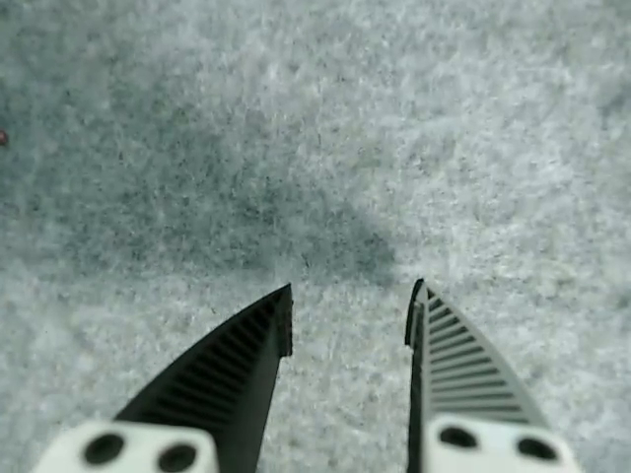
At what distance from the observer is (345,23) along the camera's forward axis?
0.12 m

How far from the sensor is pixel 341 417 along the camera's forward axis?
142 mm

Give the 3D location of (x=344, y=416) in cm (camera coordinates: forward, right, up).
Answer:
(14.2, 0.9, -5.7)

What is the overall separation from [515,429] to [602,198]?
0.08 metres

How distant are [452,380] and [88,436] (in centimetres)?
6.6

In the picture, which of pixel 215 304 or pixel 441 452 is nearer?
pixel 441 452

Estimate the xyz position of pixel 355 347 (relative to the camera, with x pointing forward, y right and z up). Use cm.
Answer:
(13.7, 1.2, -3.4)

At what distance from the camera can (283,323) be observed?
0.12 metres

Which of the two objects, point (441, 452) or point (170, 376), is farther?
point (170, 376)

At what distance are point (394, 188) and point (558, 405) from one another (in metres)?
0.09

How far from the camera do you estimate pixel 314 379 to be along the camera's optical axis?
139 mm

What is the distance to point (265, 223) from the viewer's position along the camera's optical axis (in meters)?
0.13

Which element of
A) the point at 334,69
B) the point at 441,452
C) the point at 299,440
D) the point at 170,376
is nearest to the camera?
the point at 441,452

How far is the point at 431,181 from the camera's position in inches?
4.96

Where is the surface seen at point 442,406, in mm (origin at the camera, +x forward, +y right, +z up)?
(81, 23, -31)

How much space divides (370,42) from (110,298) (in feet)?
0.34

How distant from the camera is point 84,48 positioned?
4.75 inches

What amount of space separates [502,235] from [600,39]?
5.7 centimetres

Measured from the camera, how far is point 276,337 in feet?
0.38

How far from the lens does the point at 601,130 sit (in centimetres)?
12.2

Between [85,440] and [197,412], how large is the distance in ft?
0.07

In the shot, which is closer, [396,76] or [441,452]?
[441,452]

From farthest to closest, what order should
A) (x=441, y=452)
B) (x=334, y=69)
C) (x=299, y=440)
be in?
(x=299, y=440) > (x=334, y=69) > (x=441, y=452)
